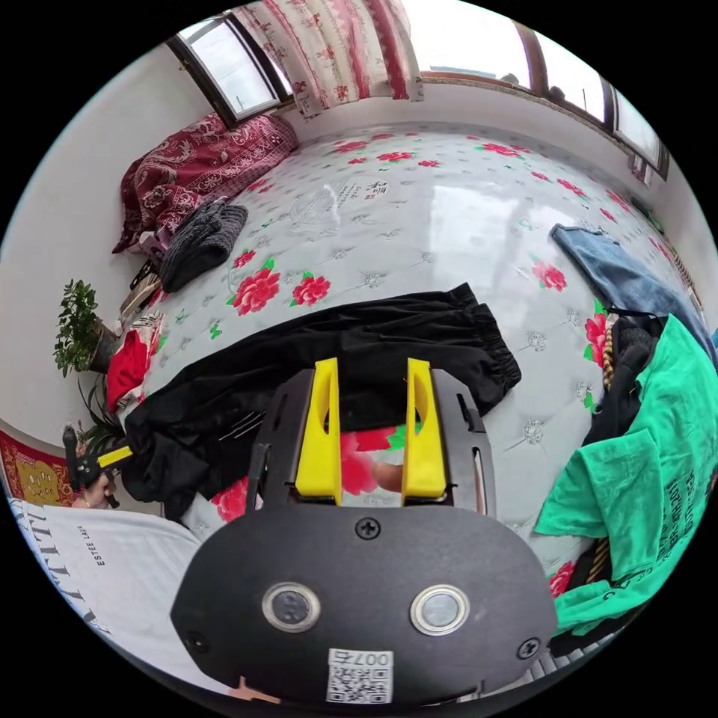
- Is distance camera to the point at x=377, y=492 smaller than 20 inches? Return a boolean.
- true
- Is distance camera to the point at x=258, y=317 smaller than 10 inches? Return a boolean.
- false
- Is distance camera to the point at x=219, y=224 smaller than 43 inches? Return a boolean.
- true
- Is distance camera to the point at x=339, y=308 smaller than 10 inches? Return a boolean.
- false
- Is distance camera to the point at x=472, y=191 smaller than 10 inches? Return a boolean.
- false
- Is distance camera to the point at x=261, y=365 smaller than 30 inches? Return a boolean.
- true
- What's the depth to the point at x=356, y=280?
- 16.5 inches
